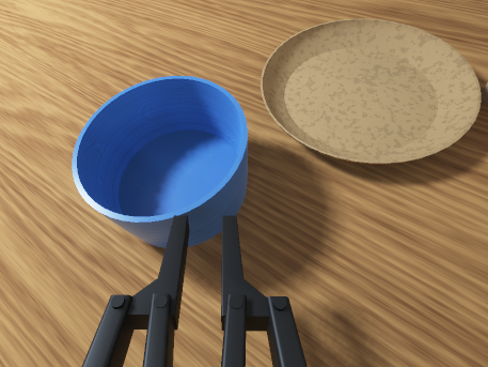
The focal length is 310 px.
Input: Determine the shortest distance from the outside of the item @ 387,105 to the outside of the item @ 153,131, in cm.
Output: 3.0 cm.
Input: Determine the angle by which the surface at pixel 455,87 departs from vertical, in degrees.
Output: 51°.
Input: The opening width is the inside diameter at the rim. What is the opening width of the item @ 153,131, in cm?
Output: 10.0 cm.
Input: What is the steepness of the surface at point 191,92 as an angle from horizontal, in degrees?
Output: 87°.
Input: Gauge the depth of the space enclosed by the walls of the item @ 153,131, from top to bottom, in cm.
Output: 5.1 cm.
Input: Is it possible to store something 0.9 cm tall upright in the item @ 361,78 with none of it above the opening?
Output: Yes.
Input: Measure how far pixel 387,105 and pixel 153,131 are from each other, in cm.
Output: 18.2 cm.
